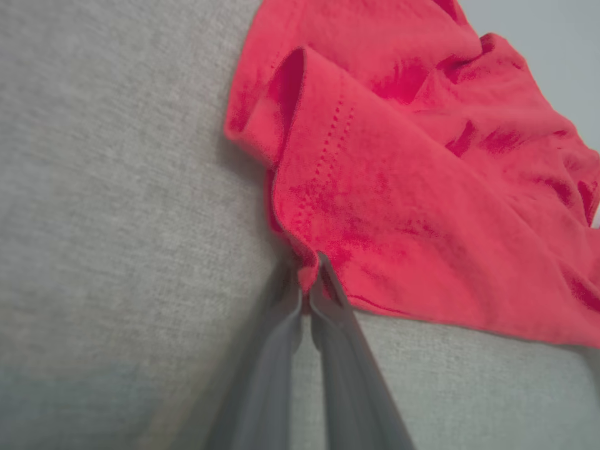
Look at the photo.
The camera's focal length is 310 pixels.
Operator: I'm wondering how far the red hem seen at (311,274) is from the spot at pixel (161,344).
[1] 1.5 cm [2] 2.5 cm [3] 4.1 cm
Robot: 3
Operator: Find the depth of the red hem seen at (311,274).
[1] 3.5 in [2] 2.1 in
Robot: 1
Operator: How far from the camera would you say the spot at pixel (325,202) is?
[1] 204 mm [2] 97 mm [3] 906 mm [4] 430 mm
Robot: 2
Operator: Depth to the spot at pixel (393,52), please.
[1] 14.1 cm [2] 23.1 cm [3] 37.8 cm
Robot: 1
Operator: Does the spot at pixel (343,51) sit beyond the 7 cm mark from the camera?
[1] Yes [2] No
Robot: 1
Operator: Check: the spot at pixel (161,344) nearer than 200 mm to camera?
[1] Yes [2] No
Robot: 1
